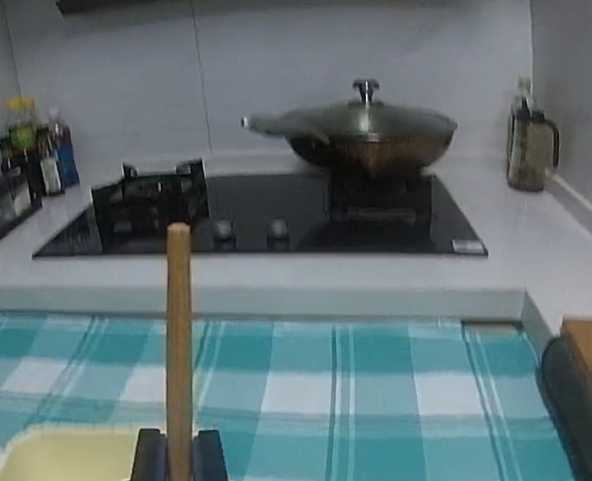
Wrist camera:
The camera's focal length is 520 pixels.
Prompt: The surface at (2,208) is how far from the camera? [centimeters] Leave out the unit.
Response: 95.0

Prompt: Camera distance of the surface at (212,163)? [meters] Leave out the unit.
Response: 1.235

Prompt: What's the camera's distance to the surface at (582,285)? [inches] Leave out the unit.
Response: 27.0

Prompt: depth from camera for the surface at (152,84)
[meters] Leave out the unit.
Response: 1.184

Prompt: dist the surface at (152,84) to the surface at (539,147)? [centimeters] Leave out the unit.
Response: 89.4

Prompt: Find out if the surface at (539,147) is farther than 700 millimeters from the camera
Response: Yes

